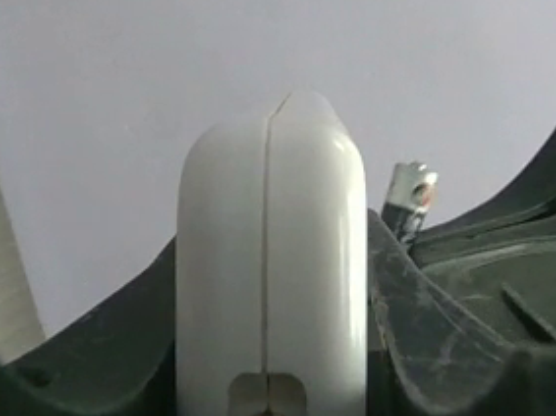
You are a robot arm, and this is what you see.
Are the camera and the spot at pixel [85, 344] separated by more than 0.2 m?
no
The spot at pixel [107, 163] from the spot at pixel [85, 344], distance?
0.794 m
Which is at less depth: the spot at pixel [478, 59] or the spot at pixel [226, 373]?
the spot at pixel [226, 373]
What is the true 3D distance from the spot at pixel [187, 55] to the spot at pixel [226, 373]?
0.800 m
What's the distance to the spot at pixel [279, 383] from the camera position?
0.074 m
Camera distance of the spot at pixel [411, 212]?
0.187 m
